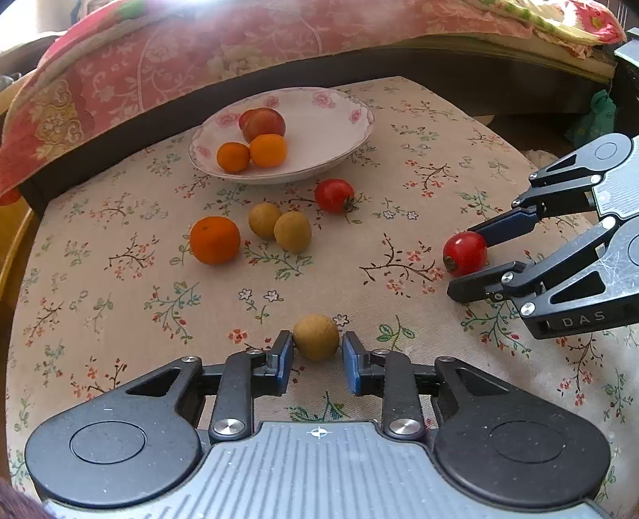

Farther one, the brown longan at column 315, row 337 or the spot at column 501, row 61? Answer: spot at column 501, row 61
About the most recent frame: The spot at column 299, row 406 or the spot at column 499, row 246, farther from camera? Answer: spot at column 499, row 246
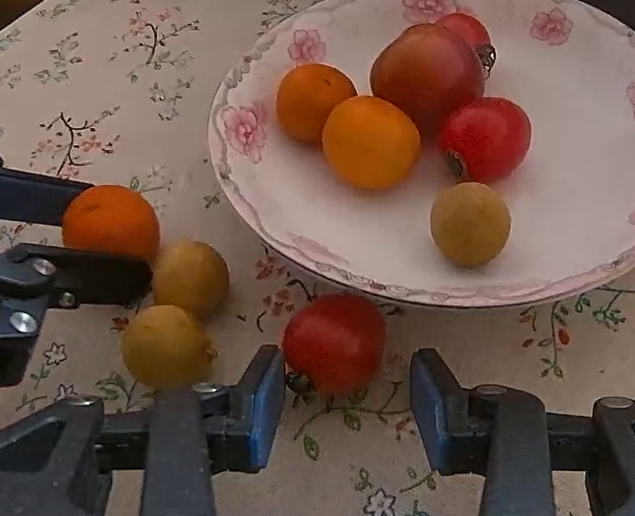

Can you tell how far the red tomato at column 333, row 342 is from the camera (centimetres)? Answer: 14.1
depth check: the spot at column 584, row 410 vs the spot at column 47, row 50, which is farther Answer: spot at column 47, row 50
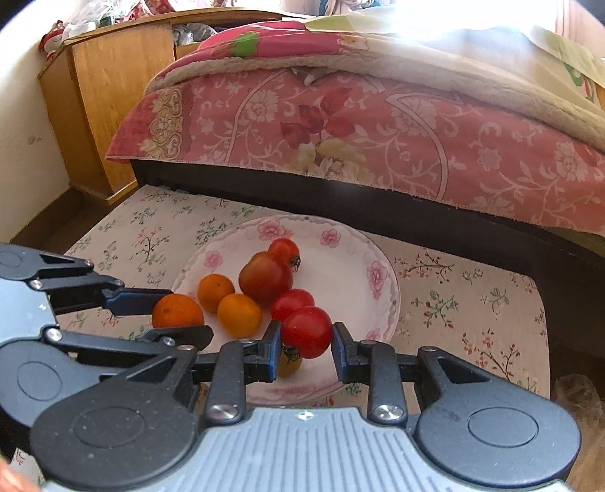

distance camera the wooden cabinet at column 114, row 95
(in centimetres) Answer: 55.6
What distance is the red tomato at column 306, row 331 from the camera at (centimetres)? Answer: 13.2
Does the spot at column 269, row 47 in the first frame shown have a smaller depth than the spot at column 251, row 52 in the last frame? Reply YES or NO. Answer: NO
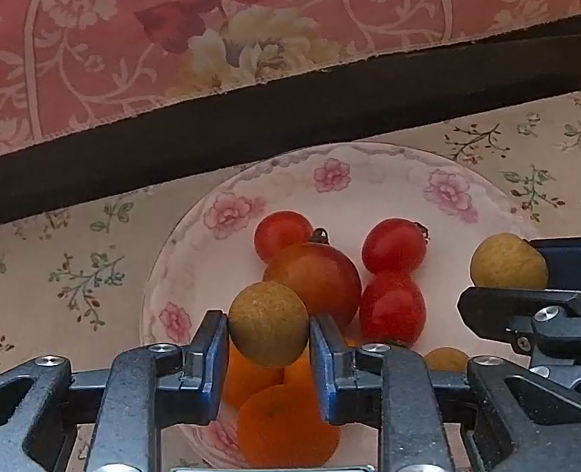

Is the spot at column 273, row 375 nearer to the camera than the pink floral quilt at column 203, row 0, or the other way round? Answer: spot at column 273, row 375
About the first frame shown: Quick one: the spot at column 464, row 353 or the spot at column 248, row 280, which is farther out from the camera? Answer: spot at column 248, row 280
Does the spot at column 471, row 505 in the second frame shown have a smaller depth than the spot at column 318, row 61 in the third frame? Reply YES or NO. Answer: YES
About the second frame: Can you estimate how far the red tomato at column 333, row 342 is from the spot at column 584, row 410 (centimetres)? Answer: 7.9
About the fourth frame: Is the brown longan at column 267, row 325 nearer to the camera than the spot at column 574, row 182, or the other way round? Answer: brown longan at column 267, row 325
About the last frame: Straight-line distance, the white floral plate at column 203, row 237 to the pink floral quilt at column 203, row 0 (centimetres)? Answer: 12.5
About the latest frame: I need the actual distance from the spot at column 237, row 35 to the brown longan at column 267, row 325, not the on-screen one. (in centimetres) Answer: 18.1
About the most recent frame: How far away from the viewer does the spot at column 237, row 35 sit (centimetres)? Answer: 26.6
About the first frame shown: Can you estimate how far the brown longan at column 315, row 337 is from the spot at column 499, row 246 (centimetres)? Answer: 16.0
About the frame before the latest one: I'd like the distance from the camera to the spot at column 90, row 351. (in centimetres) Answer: 8.9
